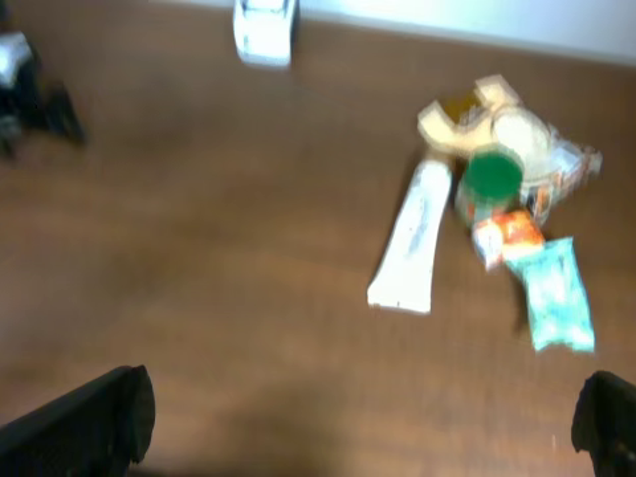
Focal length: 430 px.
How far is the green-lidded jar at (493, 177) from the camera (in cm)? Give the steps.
Physical span ~ 9.1 cm
Opposite edges: (477, 222), (503, 151)
Apparent span = sqrt((503 - 477)**2 + (222 - 151)**2) = 76 px
Depth = focal length * physical span / apparent span = 430 * 9.1 / 76 = 51.5 cm
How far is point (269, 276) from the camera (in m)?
0.528
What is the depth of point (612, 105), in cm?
69.5
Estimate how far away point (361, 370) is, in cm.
47.7
